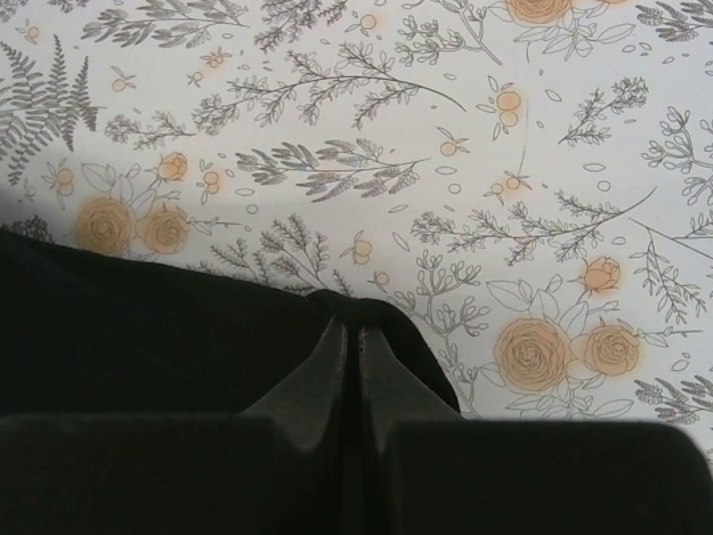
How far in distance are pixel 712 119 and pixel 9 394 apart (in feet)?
1.354

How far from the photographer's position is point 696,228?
0.272 m

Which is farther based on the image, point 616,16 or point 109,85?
point 109,85

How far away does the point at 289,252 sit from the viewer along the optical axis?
302 mm

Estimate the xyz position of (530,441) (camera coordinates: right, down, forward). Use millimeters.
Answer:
(11, 11, 33)

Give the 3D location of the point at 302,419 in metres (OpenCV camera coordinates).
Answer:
(-0.008, 0.022, 0.077)

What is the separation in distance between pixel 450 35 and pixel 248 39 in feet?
0.396

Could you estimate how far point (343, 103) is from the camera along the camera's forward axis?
30.2cm

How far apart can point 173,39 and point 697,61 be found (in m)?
0.303

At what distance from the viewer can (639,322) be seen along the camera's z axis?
0.896ft

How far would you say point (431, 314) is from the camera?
288 mm

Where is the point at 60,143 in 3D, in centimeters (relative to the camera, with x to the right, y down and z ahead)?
(-18.7, -7.8, 32.7)

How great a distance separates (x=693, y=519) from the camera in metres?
0.030

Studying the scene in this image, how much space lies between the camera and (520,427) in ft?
0.111

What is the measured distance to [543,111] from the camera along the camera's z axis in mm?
286

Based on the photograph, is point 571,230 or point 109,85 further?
point 109,85

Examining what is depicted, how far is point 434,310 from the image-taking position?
0.946 ft

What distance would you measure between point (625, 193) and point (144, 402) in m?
0.285

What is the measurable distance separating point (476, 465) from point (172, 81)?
0.336 meters

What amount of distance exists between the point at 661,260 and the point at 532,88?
0.116 meters
